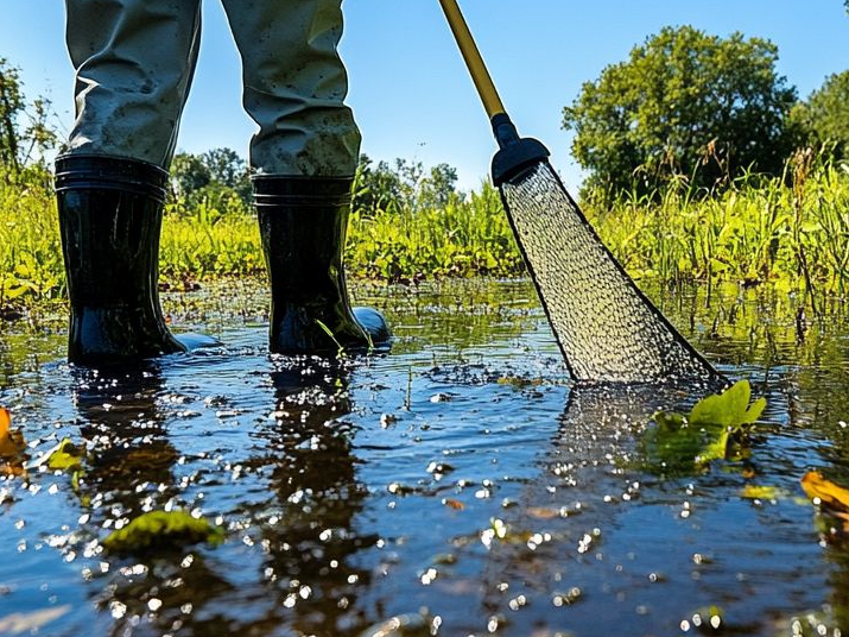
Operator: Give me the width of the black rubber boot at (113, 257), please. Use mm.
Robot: 128 millimeters
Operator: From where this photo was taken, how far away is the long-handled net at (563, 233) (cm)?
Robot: 124.8 centimeters
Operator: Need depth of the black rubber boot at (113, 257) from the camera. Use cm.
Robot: 130.7 centimeters
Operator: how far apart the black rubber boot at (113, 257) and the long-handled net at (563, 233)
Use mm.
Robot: 621 millimeters
